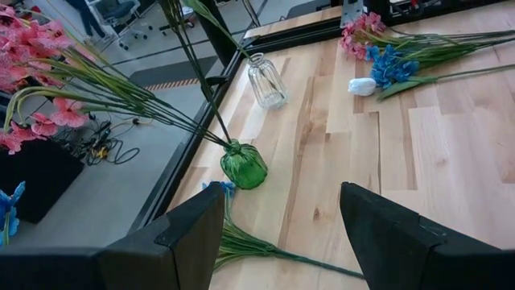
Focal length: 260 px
From the camera's perspective, does the hand sit right or left of the white bud near (362, 85)?
A: left
B: right
A
Is the end effector offset to the left relative to the green vase near (242, 163)?
A: No
B: Yes
A
After a forward step of 70 cm, would the gripper's fingertips sit short of the green vase near (242, 163)?
A: No
B: Yes
A
On the screen, to get to the green vase near (242, 163), which vertical direction does the white bud near (362, 85) need to take?
A: down
B: up
A
